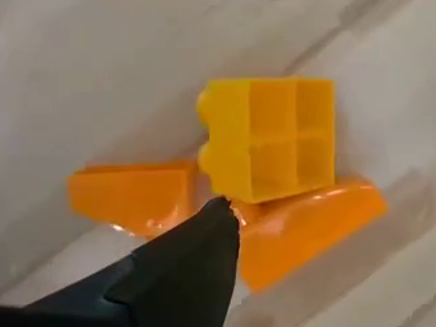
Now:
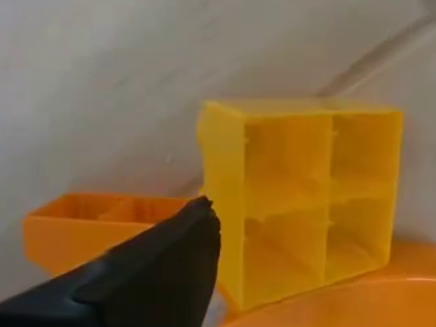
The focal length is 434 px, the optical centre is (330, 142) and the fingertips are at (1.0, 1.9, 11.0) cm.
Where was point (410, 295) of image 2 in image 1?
[350, 197]
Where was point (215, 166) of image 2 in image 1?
[219, 121]
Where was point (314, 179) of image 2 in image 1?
[286, 123]
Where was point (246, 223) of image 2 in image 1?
[249, 148]
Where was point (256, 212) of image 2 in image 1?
[256, 141]
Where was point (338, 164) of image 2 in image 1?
[299, 113]
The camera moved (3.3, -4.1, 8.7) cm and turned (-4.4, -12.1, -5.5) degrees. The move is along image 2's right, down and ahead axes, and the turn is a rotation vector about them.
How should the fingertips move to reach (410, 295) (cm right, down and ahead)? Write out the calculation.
Match in image 1: (350, 197)
Lens distortion: small
With the camera's turn undone = (350, 197) rotated by (4.4, 12.1, 5.5) degrees = (440, 171)
Parallax in y = 171 − 295 = -124 px
Pixels from centre = 171 − 142 = 29 px
Depth = (focal length × move down − pixels from centre × move ahead) / parallax = (434 × (-4.1) − 29 × 8.7) / (-124) = (-1779.4 − 252.3) / (-124) = -2031.7 / (-124) = 16.4 cm
Right of the camera = (x − centre x) × depth / focal length = (410 − 330) × 16.4 / 434 = 3.0 cm
Down from the camera = (y − centre y) × depth / focal length = (295 − 142) × 16.4 / 434 = 5.8 cm
Offset = (right, down, depth) − fingertips = (3.0, 5.8, 16.4) − (1.0, 1.9, 11.0) = (2.0, 3.9, 5.4) cm
Would the fingertips close on that exact spot? no
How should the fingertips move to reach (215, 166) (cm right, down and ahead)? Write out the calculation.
Match in image 1: (219, 121)
Lens distortion: small
With the camera's turn undone = (219, 121) rotated by (4.4, 12.1, 5.5) degrees = (316, 82)
Parallax in x = 316 − 215 = 101 px
Pixels from centre = 316 − 330 = -14 px
Depth = (focal length × move right − pixels from centre × move ahead) / parallax = (434 × 3.3 − (-14) × 8.7) / 101 = (1432.2 − (-121.8)) / 101 = 1554 / 101 = 15.4 cm
Right of the camera = (x − centre x) × depth / focal length = (215 − 330) × 15.4 / 434 = -4.1 cm
Down from the camera = (y − centre y) × depth / focal length = (166 − 142) × 15.4 / 434 = 0.9 cm
Offset = (right, down, depth) − fingertips = (-4.1, 0.9, 15.4) − (1.0, 1.9, 11.0) = (-5.1, -1.0, 4.4) cm
Would the fingertips close on that exact spot? no
